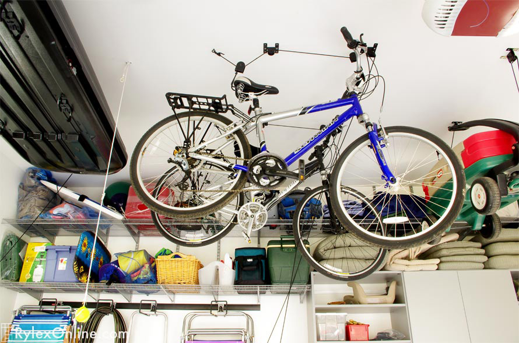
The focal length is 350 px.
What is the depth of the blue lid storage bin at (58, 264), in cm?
298.4
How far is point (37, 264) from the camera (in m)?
3.03
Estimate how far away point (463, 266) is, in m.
2.91
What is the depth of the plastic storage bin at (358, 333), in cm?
275.2
